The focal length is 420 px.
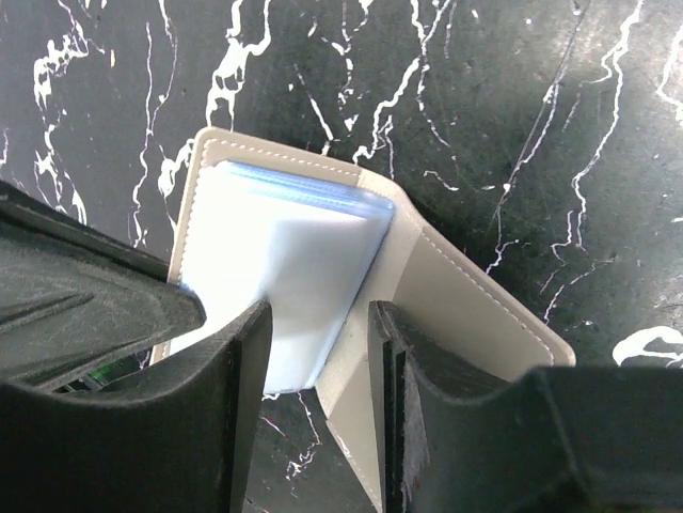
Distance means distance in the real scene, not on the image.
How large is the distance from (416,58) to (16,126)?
26.5 centimetres

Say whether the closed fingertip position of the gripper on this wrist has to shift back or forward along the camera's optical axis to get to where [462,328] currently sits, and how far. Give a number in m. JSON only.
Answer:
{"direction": "back", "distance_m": 0.025}

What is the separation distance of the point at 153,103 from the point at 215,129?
0.338 feet

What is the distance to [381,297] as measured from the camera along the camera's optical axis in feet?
0.51

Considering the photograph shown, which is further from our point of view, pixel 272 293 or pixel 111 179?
pixel 111 179

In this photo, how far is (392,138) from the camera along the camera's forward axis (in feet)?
0.50

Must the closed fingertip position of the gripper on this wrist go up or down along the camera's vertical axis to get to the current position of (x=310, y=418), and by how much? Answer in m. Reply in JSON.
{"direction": "down", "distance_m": 0.065}

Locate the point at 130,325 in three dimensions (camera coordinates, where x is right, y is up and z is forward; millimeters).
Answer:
(-69, -21, 136)

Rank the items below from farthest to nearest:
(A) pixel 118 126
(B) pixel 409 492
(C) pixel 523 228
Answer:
(A) pixel 118 126 → (C) pixel 523 228 → (B) pixel 409 492

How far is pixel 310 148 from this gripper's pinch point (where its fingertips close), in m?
0.07

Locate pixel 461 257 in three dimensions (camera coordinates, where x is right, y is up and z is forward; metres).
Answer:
(0.036, 0.001, 0.126)

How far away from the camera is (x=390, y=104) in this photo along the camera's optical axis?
0.486ft

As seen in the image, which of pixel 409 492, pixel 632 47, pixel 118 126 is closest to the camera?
pixel 409 492

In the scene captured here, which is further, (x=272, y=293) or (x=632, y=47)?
(x=272, y=293)

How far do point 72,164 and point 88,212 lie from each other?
2.9 centimetres

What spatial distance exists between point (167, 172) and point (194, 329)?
10.0 cm

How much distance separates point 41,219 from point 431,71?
5.34 inches

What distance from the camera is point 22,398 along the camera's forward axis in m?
0.03

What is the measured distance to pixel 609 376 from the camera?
0.112ft

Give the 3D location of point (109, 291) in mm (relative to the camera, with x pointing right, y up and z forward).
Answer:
(-73, -10, 130)

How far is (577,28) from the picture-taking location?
117 mm

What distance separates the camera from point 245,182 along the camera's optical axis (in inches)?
4.98

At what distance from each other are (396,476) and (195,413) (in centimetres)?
4.7

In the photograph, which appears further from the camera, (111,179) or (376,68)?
(111,179)

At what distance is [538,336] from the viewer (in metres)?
0.11

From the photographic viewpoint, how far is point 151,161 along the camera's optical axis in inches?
8.47

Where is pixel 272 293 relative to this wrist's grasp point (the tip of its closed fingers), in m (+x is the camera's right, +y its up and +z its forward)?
(-0.017, 0.005, 0.001)
